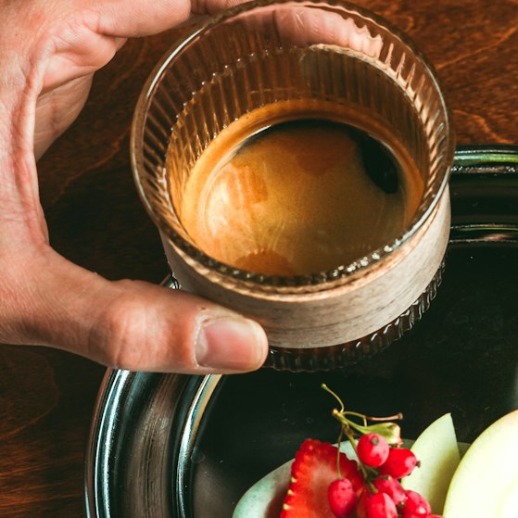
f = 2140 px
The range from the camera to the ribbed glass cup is 548 mm.
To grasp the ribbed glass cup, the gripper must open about 78 mm.
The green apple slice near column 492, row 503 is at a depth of 515 mm.
